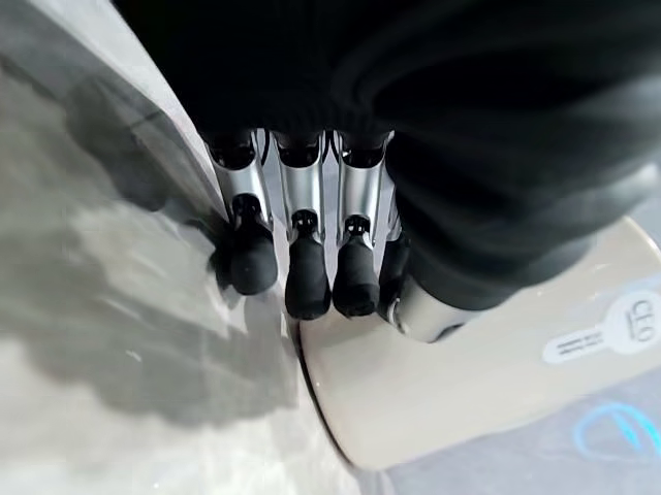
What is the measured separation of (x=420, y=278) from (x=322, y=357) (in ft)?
0.288

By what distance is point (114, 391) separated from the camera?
57 millimetres

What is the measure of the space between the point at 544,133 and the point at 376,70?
30mm

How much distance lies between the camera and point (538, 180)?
49 millimetres

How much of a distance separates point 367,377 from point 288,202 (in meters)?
0.092

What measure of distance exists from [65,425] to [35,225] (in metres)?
0.033

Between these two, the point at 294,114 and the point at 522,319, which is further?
the point at 522,319

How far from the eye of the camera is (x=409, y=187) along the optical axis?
0.223 feet

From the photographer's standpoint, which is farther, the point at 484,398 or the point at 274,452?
the point at 484,398

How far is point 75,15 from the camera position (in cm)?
9.0

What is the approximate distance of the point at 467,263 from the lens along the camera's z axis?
0.228 ft

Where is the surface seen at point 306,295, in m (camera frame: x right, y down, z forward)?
(-0.012, 0.011, 0.125)

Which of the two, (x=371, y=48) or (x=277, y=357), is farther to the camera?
(x=277, y=357)

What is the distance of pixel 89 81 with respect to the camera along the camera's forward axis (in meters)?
0.084

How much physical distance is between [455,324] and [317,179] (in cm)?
7.9

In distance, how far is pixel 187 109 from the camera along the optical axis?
8.2 cm

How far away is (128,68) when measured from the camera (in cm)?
10.6

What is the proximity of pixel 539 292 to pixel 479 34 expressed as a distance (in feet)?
0.446

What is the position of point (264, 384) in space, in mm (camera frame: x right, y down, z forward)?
(-25, 42, 115)

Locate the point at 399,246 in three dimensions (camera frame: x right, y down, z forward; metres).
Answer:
(0.024, -0.008, 0.124)

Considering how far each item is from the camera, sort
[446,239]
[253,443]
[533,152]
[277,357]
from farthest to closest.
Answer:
[277,357], [253,443], [446,239], [533,152]

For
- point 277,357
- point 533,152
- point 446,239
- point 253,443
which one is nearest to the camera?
point 533,152

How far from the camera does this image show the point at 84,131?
0.247ft
